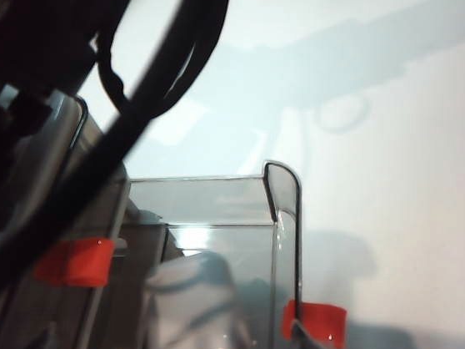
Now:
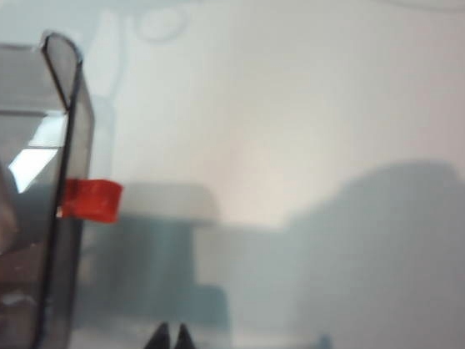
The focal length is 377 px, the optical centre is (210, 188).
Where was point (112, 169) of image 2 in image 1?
[307, 263]
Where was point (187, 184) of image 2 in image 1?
[391, 282]
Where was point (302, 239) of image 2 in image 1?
out of view
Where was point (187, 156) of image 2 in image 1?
[386, 249]
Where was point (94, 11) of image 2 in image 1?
[276, 109]
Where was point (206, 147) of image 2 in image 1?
[408, 238]
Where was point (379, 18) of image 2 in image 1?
out of view
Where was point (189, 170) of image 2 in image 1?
[391, 265]
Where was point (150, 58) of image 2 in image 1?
[334, 148]
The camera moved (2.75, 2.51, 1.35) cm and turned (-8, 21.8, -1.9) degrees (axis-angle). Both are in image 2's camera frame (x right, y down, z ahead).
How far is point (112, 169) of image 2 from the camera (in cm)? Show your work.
In image 1: (307, 263)
Lens distortion: small
Without the rotation = (307, 263) rotated by (8, -21.8, 1.9) degrees = (159, 208)
Shift in x = 159 - 112 = 47 px
Pixels from centre = 159 - 210 = -51 px
Depth = (focal length * move right - pixels from centre * move ahead) / shift = (377 * 2.75 - (-51) * 1.35) / 47 = (1036.75 - (-68.85)) / 47 = 1105.6 / 47 = 23.5 cm
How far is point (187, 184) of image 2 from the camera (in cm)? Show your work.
In image 1: (391, 282)
Lens distortion: small
Without the rotation = (391, 282) rotated by (8, -21.8, 1.9) degrees = (231, 224)
Shift in x = 231 - 187 = 44 px
Pixels from centre = 231 - 210 = 21 px
Depth = (focal length * move right - pixels from centre * move ahead) / shift = (377 * 2.75 - 21 * 1.35) / 44 = (1036.75 - 28.35) / 44 = 1008.4 / 44 = 22.9 cm
